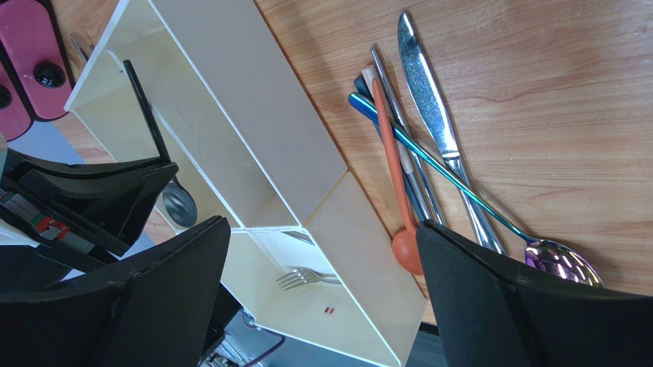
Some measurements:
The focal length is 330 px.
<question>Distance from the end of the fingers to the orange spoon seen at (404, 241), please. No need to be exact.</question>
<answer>6 inches</answer>
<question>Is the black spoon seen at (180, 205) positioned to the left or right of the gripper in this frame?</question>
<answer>left</answer>
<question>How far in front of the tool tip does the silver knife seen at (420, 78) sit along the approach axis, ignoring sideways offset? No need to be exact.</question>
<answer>3 inches</answer>
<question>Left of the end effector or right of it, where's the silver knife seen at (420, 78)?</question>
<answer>right</answer>
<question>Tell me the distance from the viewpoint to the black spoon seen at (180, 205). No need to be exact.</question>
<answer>13 inches</answer>
